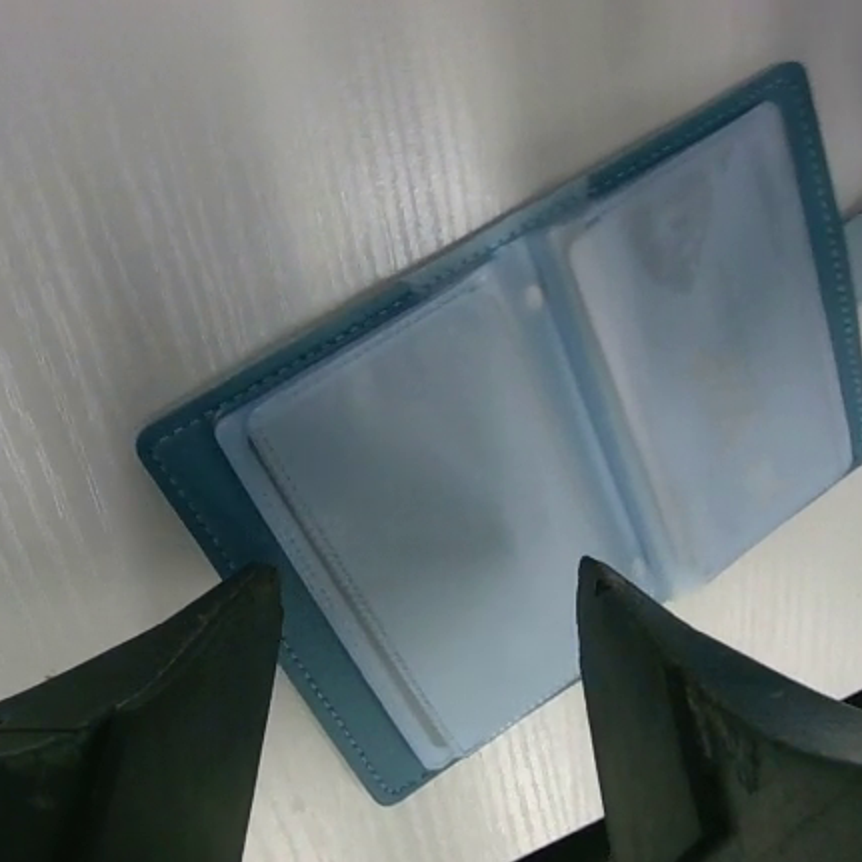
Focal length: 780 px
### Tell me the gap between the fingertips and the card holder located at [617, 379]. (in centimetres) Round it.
6 centimeters

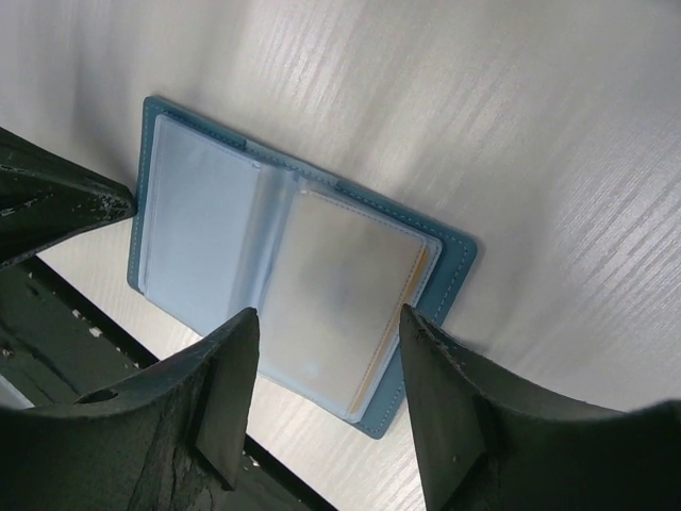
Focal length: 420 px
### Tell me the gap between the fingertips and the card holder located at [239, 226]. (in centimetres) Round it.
6 centimeters

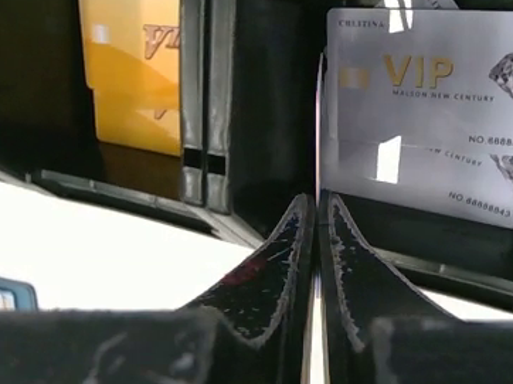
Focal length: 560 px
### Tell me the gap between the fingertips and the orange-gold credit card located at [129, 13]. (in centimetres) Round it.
15 centimeters

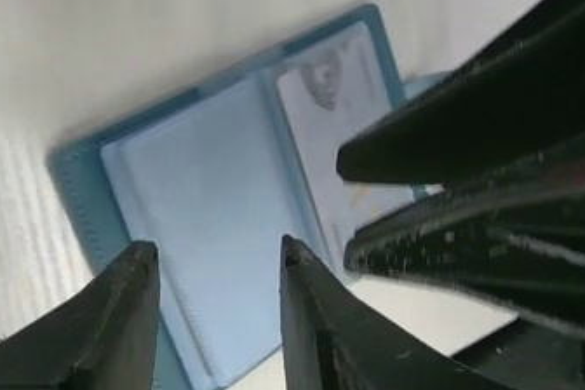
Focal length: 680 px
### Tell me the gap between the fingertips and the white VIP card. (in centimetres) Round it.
14 centimeters

